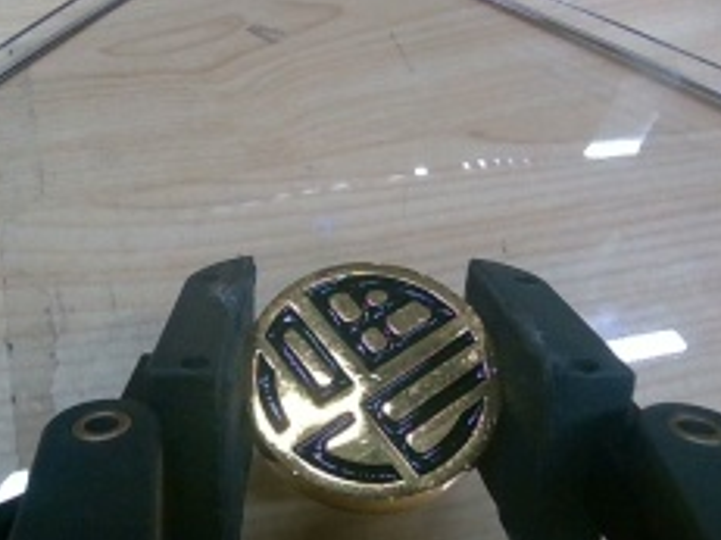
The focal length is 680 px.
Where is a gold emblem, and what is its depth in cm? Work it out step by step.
Position in the image: (372, 373)
Edges: (251, 388), (497, 388)
Size in pixels = 497 - 251 = 246 px
Actual size ≈ 2.6 cm
Depth = focal length * actual size / size in pixels = 680 * 2.6 / 246 = 7.2 cm
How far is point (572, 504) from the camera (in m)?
0.076
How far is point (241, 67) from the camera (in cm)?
16.6
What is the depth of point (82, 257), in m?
0.137
